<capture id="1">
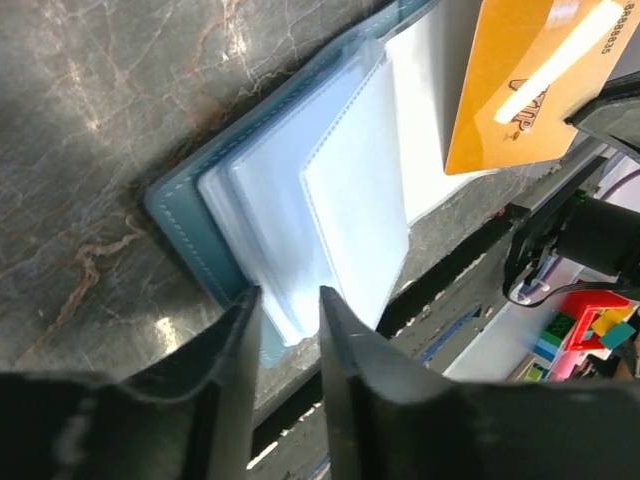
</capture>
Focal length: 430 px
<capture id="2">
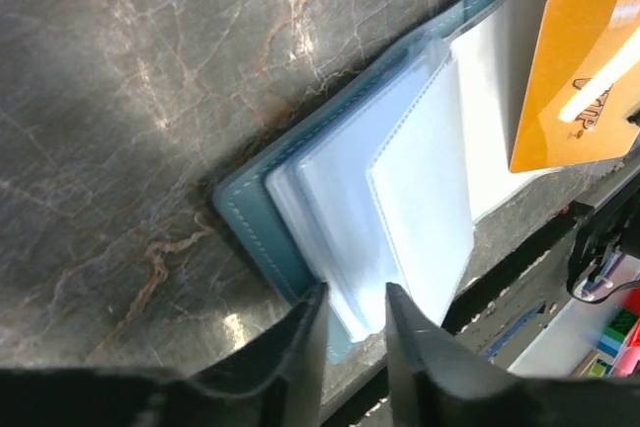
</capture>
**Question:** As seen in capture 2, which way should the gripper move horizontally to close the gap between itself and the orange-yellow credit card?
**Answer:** Right.

